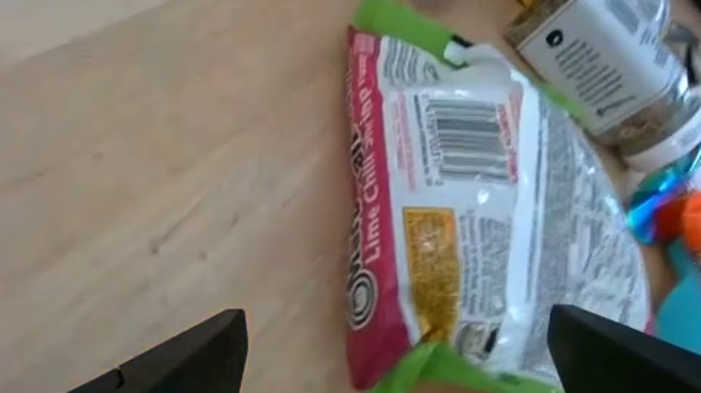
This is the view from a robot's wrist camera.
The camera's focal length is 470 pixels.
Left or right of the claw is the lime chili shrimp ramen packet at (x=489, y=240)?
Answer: right
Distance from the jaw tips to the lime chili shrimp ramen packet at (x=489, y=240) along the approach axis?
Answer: 23 mm
